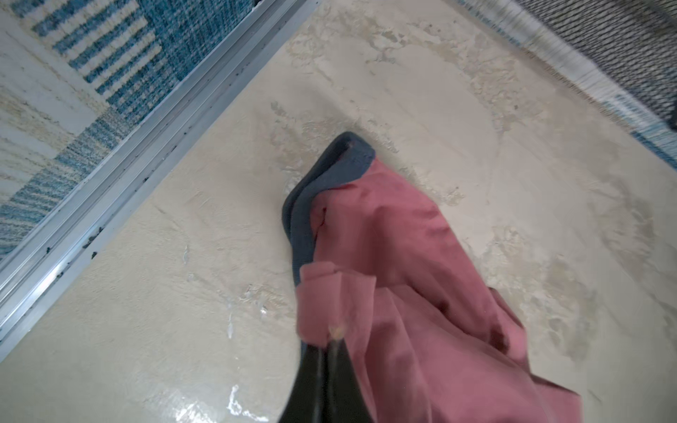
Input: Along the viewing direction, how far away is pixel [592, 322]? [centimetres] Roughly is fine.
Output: It's about 25 centimetres away.
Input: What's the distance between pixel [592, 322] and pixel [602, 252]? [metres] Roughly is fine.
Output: I'd say 0.08 metres.
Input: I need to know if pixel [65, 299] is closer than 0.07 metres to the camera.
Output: no
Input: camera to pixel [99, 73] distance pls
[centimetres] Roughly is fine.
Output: It's about 19 centimetres away.
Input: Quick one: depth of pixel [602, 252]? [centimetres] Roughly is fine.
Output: That's 27 centimetres.
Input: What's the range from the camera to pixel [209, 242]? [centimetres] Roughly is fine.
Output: That's 20 centimetres.
